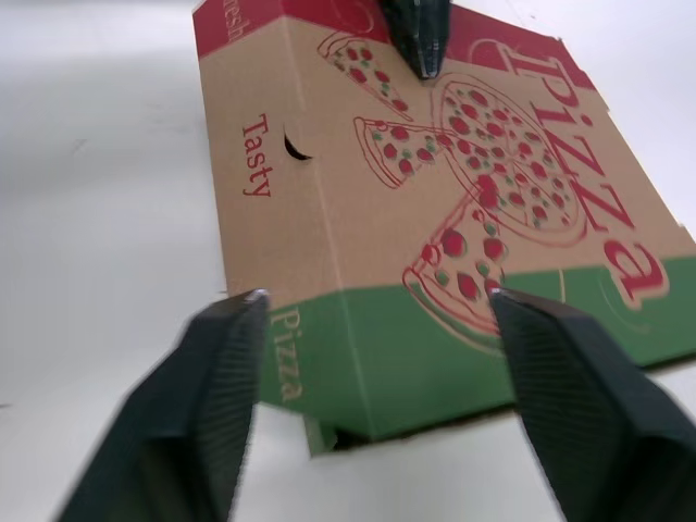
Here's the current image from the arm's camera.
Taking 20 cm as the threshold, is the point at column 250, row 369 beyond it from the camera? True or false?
false
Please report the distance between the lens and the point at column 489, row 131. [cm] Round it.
20 cm
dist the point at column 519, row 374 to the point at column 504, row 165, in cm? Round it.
13 cm
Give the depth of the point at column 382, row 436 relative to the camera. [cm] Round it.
12 cm
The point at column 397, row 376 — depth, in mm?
129 mm
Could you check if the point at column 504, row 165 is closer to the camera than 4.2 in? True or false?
false
